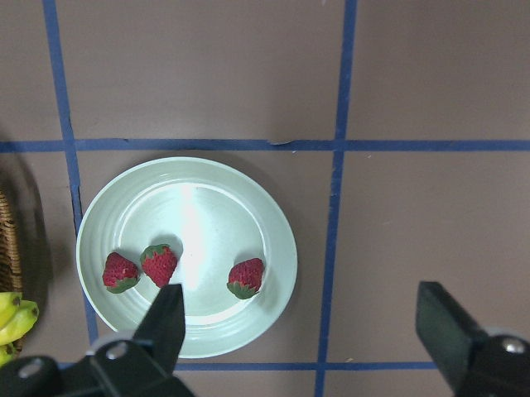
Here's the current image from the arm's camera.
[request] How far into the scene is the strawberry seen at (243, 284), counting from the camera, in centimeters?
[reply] 34.5 cm
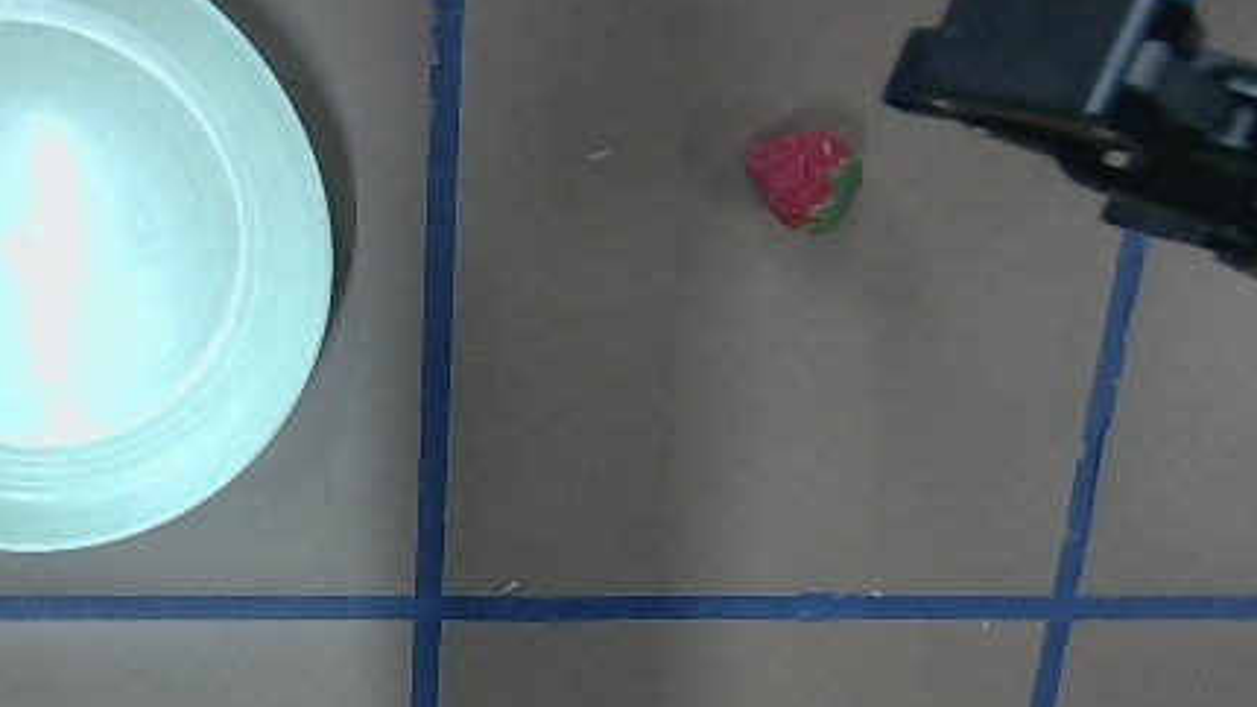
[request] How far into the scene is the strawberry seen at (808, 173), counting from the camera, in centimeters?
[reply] 42.8 cm
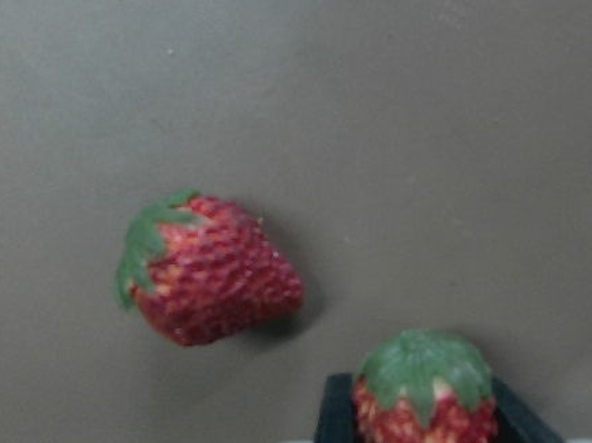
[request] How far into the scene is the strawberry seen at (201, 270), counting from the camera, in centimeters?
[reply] 12.3 cm
